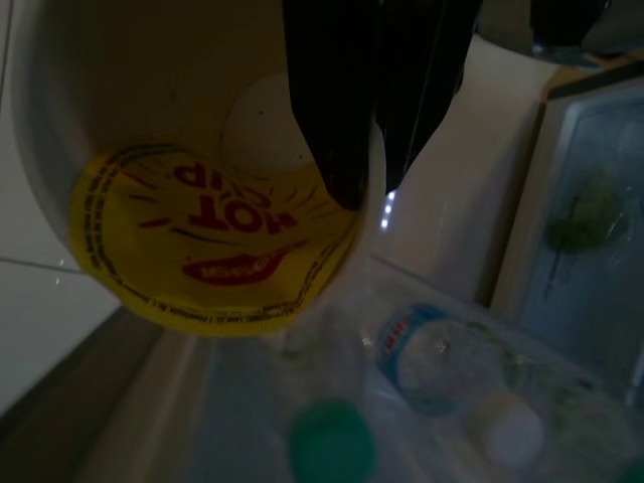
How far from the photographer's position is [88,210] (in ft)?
0.32

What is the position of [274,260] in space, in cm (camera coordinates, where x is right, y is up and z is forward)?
(-1.3, -0.3, 11.0)

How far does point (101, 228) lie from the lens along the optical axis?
0.314 feet

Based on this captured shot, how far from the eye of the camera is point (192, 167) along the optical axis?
0.439 ft

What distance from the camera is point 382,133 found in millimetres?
74

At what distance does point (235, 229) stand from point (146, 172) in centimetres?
3.2

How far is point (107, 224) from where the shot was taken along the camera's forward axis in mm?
98

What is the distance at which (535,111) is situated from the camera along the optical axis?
2.362 ft

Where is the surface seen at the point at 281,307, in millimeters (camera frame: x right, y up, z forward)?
(-9, -13, 86)

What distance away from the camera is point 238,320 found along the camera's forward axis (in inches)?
3.33

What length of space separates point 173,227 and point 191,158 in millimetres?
35

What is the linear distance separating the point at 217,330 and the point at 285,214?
2.46 inches

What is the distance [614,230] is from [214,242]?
679mm

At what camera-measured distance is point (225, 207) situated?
129 millimetres

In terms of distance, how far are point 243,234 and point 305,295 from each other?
44 millimetres

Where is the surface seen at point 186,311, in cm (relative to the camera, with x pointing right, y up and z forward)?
(-2.9, -1.3, 8.5)

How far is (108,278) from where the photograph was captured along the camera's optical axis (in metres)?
0.09

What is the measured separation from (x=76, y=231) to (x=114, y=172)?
2.8cm
